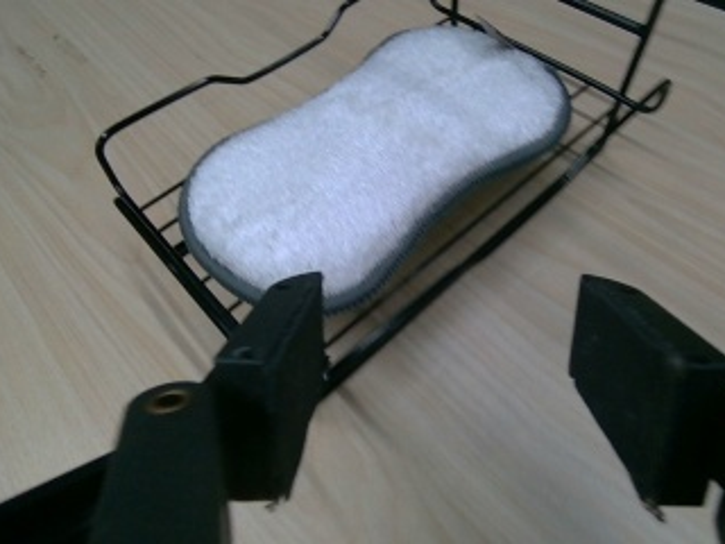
Roughly how much farther back than pixel column 266, row 520 is pixel column 587, row 53? Give it in m. Reply in plain English.
Around 0.115 m deeper.
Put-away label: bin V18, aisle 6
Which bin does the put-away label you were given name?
The label names bin V18.
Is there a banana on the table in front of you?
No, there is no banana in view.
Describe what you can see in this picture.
A white fuzzy sponge-like pad with grey edging rests in a black wire rack on a light wood-grain surface, with two dark gripper fingers in the foreground.
Now determine: the sponge at column 374, row 159 or pixel column 205, row 91, which is farther from the camera? Reply in plain English.
pixel column 205, row 91
What's the distance to pixel column 569, row 71 from the camera position? Give it in m. Reply in plain English.
It's 0.229 m away.
